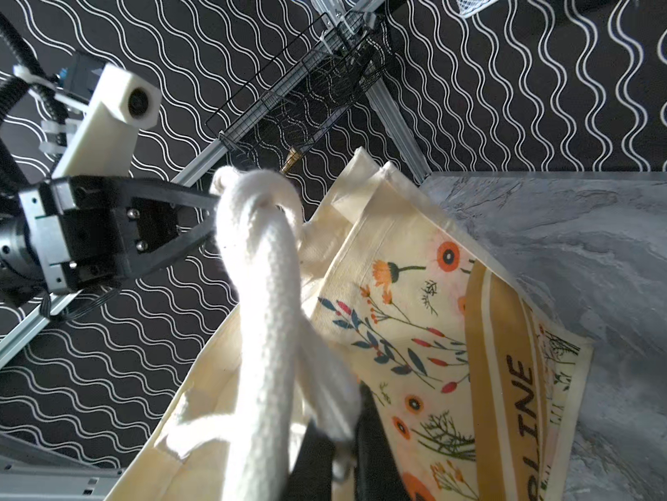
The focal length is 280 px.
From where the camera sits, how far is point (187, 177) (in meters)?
0.565

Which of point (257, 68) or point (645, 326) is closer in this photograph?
point (645, 326)

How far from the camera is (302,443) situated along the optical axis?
7.1cm

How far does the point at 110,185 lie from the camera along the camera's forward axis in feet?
0.626

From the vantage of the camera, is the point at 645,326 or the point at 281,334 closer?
the point at 281,334

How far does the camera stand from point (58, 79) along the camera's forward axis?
19.7 centimetres

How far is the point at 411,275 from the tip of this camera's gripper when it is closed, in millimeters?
108

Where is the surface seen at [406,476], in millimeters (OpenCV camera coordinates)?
(39, 111, 149)

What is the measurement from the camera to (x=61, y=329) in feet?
1.835

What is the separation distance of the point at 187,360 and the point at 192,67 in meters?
0.581

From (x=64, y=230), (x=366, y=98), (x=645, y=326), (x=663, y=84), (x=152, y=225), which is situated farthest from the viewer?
(x=366, y=98)

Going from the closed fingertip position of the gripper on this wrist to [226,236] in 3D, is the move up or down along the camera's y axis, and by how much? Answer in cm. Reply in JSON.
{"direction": "up", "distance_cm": 5.2}

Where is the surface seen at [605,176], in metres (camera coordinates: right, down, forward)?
(0.426, -0.109, 0.419)

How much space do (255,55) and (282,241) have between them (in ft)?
2.072

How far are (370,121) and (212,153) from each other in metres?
0.395

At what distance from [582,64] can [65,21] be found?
0.787m

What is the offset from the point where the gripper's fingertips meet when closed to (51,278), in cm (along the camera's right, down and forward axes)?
(-17.2, -3.3, 8.0)

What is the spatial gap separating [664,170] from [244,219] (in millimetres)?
584

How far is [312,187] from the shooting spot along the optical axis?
2.290 ft

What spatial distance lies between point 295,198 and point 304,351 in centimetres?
5.9

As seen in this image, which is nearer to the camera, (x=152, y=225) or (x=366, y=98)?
(x=152, y=225)

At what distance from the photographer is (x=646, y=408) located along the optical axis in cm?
24.4

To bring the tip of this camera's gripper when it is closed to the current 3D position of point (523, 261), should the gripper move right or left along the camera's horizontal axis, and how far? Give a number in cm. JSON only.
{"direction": "right", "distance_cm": 28.2}

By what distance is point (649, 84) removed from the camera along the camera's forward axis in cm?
33.2

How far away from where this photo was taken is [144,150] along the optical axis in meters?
0.539

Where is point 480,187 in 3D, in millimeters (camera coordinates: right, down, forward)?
(311, -125, 576)

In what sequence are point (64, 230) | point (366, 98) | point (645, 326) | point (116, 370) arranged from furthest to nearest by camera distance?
point (366, 98) > point (116, 370) > point (645, 326) > point (64, 230)
